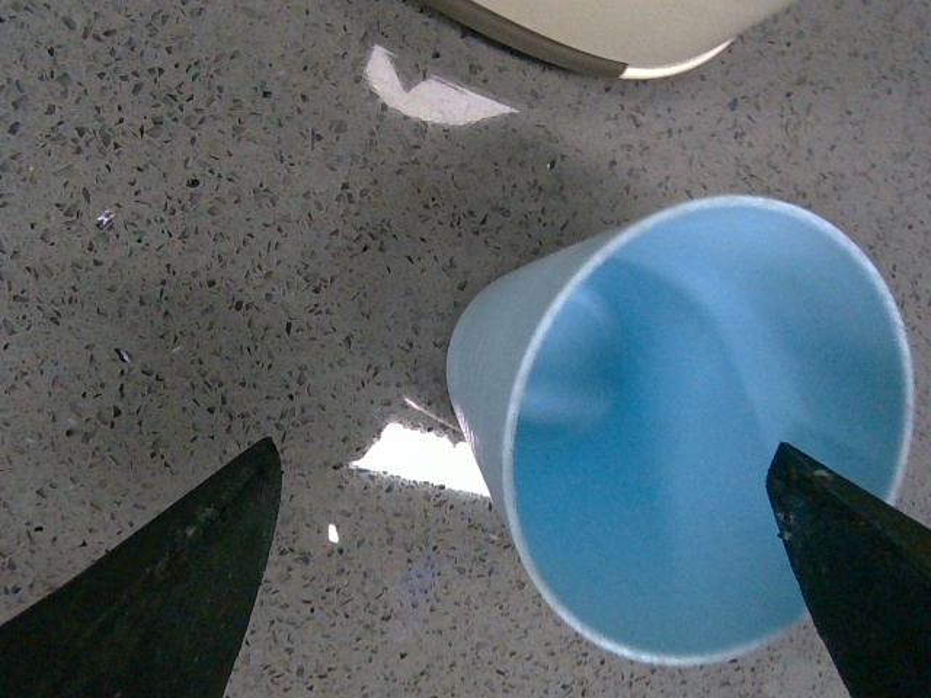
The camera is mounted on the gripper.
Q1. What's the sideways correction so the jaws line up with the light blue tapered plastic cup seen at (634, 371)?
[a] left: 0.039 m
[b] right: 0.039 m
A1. [b]

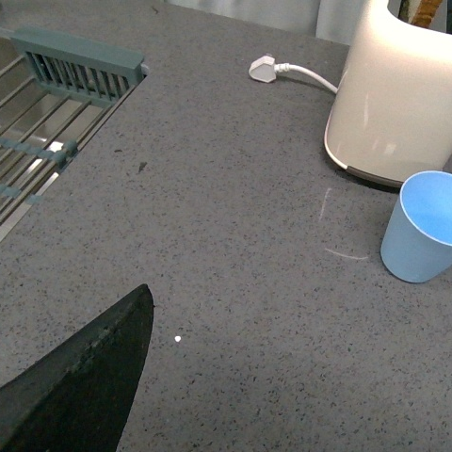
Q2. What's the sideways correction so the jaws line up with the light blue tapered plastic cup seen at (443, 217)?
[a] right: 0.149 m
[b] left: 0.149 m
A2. [a]

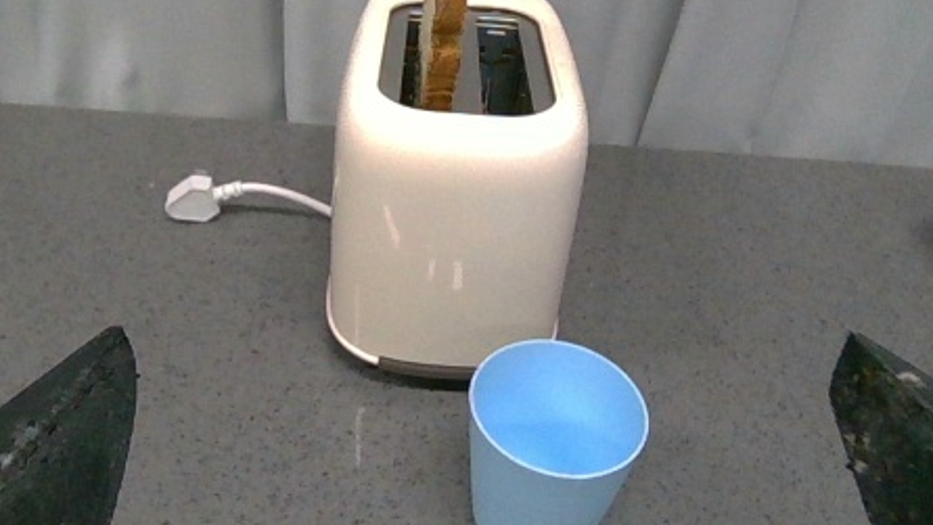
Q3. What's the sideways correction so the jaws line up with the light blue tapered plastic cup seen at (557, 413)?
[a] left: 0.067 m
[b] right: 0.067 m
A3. [b]

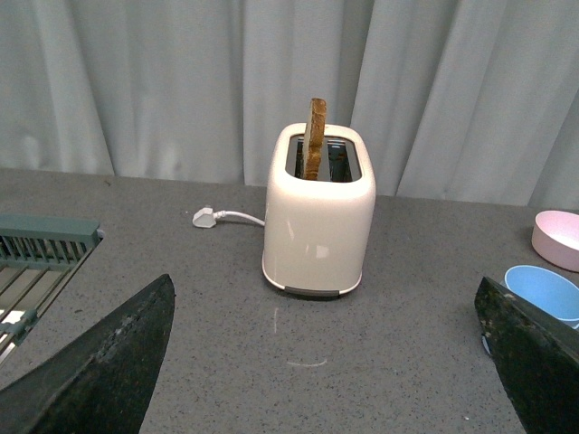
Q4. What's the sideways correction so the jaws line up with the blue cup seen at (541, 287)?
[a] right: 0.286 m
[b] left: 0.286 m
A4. [a]

